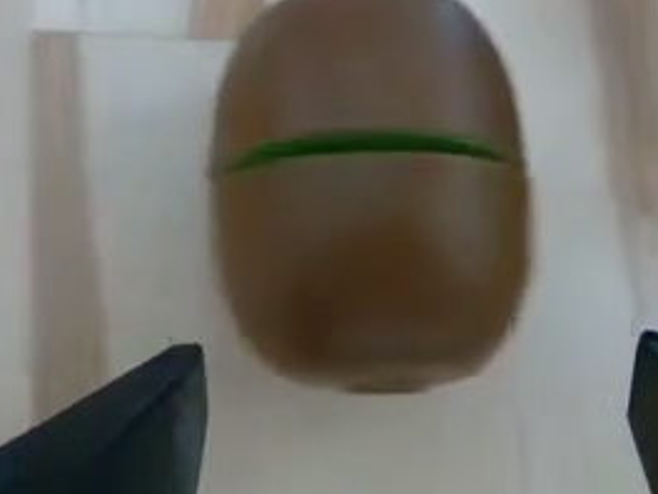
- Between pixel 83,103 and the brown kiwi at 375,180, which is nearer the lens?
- the brown kiwi at 375,180
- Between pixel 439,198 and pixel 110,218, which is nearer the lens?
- pixel 439,198
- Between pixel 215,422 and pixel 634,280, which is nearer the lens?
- pixel 215,422
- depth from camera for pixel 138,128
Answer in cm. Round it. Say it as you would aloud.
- fifteen centimetres
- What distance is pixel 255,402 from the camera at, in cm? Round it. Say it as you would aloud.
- fifteen centimetres
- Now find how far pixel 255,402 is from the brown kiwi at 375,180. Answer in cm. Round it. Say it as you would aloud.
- five centimetres
